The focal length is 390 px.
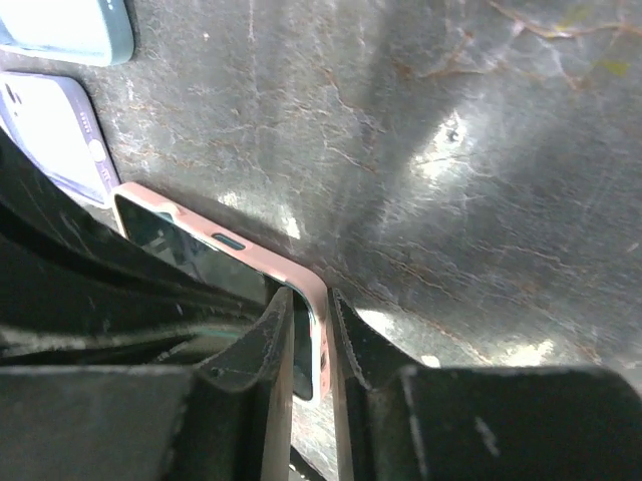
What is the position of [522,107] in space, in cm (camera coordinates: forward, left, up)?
(8.2, -4.3, 2.8)

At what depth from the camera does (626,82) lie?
7.0 cm

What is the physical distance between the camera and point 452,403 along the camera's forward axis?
0.120ft

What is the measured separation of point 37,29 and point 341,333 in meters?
0.24

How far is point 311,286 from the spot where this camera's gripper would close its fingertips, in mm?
5

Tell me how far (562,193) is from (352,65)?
0.197ft

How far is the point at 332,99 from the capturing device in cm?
11.2

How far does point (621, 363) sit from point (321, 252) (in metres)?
0.09

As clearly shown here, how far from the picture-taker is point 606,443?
0.03 meters

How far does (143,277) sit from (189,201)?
0.269ft

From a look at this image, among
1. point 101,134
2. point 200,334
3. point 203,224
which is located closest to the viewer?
point 200,334

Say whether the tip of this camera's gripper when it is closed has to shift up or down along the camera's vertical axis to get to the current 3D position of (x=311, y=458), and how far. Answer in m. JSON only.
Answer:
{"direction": "down", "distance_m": 0.113}

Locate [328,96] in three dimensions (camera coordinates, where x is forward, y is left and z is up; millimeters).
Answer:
(112, -3, 42)

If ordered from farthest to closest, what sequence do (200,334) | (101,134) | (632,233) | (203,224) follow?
(101,134)
(203,224)
(200,334)
(632,233)

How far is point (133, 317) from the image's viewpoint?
4.21 inches

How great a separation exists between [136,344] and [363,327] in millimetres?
62

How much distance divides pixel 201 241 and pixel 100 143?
99 millimetres

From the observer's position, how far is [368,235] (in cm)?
12.7

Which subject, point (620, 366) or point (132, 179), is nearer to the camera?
point (620, 366)

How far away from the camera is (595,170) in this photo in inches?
3.11

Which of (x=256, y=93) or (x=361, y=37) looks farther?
(x=256, y=93)

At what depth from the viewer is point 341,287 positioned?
14.7cm

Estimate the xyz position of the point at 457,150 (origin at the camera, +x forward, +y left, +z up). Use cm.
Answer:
(9.5, -3.4, 2.2)

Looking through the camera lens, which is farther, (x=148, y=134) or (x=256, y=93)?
(x=148, y=134)

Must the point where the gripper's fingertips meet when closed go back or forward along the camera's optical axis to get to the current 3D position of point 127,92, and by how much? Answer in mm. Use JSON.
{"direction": "forward", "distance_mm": 34}

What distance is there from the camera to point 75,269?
0.10m

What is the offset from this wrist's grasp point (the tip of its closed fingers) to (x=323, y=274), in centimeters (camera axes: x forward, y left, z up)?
(0.1, -0.4, 0.8)
